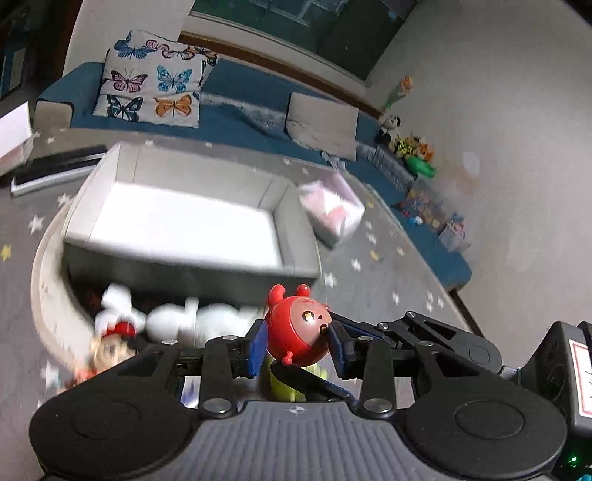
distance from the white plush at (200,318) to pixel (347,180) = 66.0 cm
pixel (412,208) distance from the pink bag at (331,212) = 168.4 cm
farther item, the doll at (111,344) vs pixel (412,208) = Pixel (412,208)
